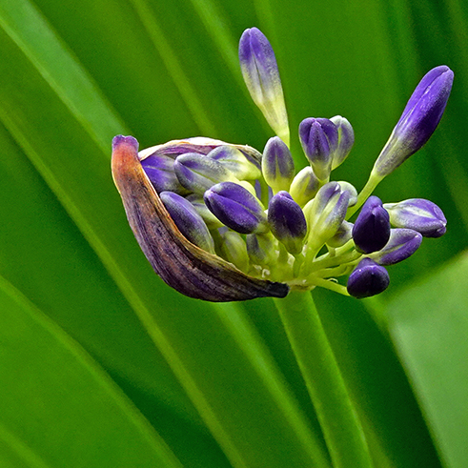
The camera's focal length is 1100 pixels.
- need width of the purple flower bud at pixel (263, 80)
(in cm) Leave out the unit.
= 0.8
- Let's figure out how wide the agapanthus flower bud cluster at pixel (275, 202) is. (in cm) Leave out the unit.
= 6.1
- Longest side of the purple flower bud at pixel (263, 80) — how long (cm)? Leave out the unit.
= 2.6
- I'd like the distance from the camera to the purple-tinged sheath at pixel (172, 242). (in cm) Leave out the unit.
= 21.0
